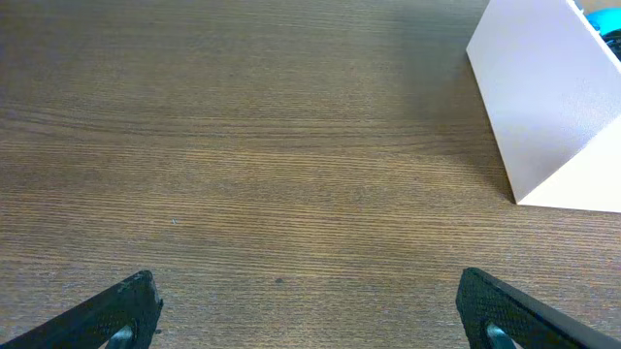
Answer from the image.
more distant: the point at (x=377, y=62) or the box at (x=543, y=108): the point at (x=377, y=62)
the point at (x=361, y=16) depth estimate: 14.3 inches
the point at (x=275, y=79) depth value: 11.7 inches
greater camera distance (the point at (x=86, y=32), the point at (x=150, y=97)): the point at (x=86, y=32)
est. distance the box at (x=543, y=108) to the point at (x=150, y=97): 12.1 inches
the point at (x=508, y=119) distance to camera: 9.5 inches
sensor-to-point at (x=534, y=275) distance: 7.9 inches
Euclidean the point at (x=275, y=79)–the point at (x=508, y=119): 7.9 inches
